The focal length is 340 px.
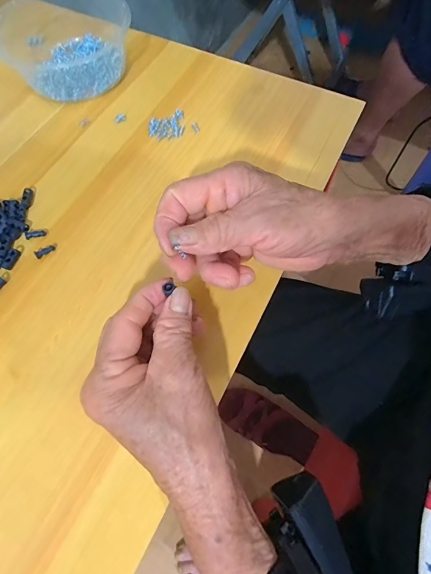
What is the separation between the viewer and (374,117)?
783mm

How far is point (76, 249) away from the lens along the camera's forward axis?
293 millimetres

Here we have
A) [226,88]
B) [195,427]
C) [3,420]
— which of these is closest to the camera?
[195,427]

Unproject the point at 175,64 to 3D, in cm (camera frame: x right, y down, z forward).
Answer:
(-4.5, -25.3, 38.2)

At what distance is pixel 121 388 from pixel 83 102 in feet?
1.046

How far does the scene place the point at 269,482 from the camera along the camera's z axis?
65.4 cm

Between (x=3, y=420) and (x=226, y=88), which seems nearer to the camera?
(x=3, y=420)

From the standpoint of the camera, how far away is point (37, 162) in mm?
330

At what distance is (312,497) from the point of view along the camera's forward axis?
22.5 cm

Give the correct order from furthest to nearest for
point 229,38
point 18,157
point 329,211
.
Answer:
point 229,38 > point 18,157 > point 329,211

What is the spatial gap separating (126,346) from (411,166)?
106.1 cm

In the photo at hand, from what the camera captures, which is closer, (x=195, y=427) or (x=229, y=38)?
(x=195, y=427)

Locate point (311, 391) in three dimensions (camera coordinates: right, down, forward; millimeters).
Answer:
(97, 105, 347)

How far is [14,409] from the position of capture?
0.241 metres

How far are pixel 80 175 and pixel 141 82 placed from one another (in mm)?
135

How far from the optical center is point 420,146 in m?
0.957

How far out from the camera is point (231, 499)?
18.4 cm

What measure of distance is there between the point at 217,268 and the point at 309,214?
0.066 metres

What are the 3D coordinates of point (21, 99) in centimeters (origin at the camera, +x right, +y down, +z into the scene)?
(-21.2, -20.5, 36.7)

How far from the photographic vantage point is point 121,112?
354mm

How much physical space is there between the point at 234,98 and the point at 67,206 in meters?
0.209

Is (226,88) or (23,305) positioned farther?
(226,88)

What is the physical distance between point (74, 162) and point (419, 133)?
990 mm
